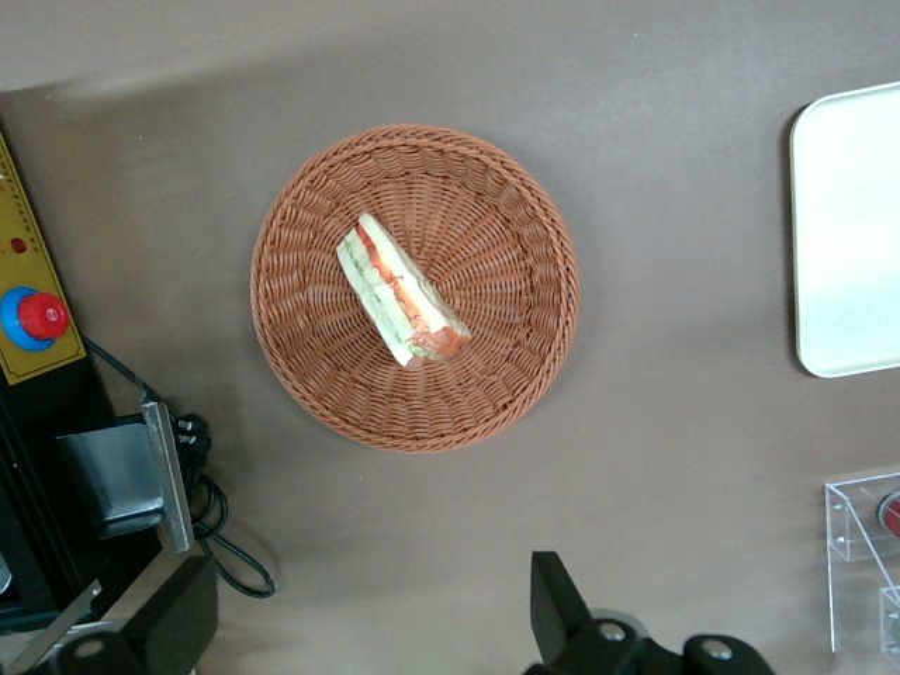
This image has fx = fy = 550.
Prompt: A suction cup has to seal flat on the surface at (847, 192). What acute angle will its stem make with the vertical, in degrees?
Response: 1 deg

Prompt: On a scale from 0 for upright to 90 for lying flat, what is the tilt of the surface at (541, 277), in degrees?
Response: 28 deg

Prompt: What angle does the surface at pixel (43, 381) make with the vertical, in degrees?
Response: 3 deg

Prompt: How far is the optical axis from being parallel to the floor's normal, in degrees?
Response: 13 deg

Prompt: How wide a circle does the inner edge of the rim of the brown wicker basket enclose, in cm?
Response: 27.4 centimeters

